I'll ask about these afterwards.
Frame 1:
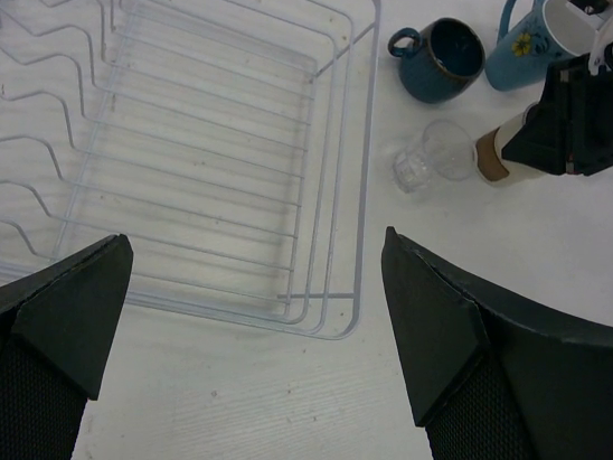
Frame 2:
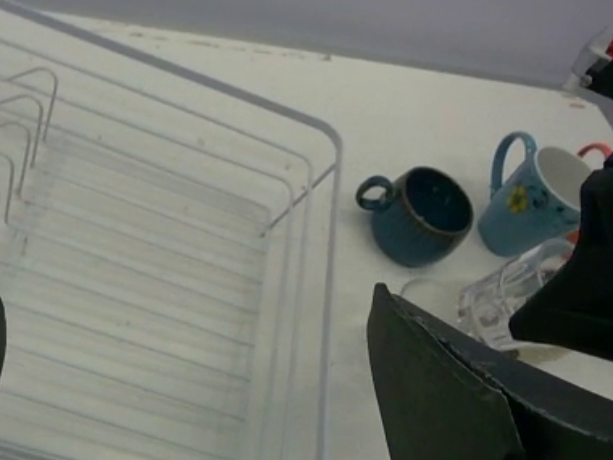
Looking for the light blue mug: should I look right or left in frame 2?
right
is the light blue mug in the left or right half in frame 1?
right
